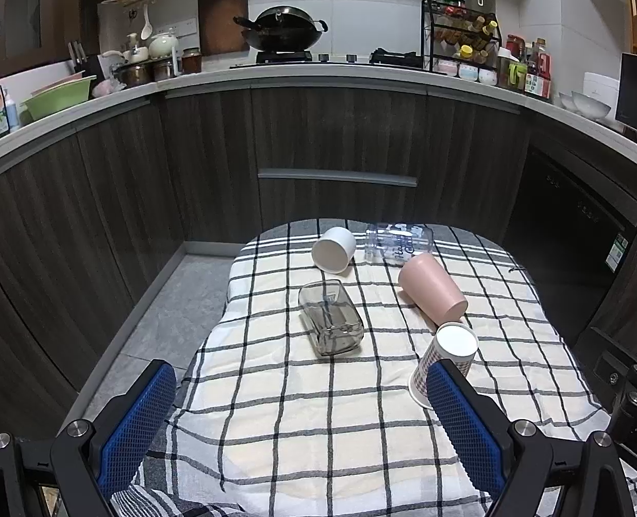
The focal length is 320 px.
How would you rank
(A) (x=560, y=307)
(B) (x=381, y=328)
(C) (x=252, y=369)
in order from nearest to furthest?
1. (C) (x=252, y=369)
2. (B) (x=381, y=328)
3. (A) (x=560, y=307)

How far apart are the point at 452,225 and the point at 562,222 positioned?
489 millimetres

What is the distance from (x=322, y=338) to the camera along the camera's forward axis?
387 mm

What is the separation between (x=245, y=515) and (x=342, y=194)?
1099 millimetres

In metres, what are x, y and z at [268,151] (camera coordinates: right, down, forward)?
(-0.179, -0.398, 1.109)

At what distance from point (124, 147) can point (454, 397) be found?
1.132 metres

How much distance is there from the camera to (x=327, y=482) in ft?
0.875

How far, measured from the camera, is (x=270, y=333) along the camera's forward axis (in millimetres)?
443

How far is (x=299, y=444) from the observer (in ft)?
0.997

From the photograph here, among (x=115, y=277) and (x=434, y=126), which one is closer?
(x=115, y=277)

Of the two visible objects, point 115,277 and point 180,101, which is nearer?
point 115,277

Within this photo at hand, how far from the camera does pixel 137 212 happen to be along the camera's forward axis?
100.1 cm

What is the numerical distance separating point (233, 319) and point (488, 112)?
1.050 metres

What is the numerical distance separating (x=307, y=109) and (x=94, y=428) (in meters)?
1.100

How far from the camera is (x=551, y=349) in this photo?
403mm

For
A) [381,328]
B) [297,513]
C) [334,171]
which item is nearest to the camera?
[297,513]

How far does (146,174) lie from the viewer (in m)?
1.027

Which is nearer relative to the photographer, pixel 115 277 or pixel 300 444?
pixel 300 444

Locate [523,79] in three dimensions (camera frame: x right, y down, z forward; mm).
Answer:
(810, -706, 894)

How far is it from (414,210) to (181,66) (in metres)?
1.329

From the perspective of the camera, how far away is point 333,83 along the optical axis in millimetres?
942

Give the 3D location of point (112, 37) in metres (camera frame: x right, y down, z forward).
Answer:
(-1.122, -1.272, 1.158)

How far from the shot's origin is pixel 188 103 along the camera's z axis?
3.322 ft
